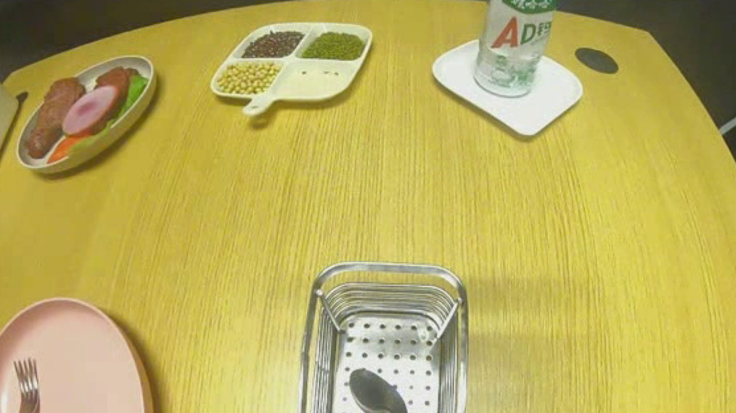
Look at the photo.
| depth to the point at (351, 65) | 43.1 centimeters |
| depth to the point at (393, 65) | 45.7 centimeters |
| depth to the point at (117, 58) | 49.0 centimeters |
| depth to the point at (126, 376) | 25.9 centimeters |
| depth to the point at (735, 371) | 22.7 centimeters |
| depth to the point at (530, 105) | 39.5 centimeters |
